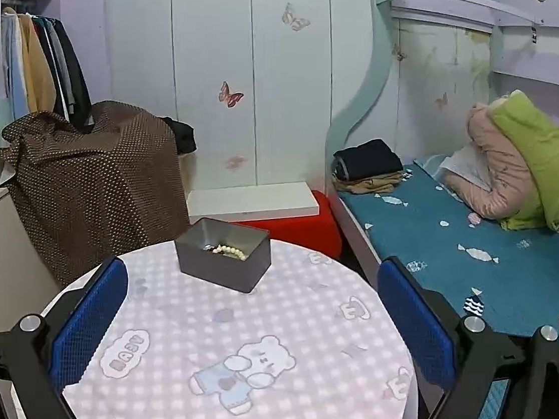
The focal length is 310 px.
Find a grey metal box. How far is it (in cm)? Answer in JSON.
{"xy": [206, 265], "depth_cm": 48.8}
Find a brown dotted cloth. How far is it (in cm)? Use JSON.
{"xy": [91, 197], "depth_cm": 84.6}
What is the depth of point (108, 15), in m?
1.32
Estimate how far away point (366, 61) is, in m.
1.47
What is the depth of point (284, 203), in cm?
145.4
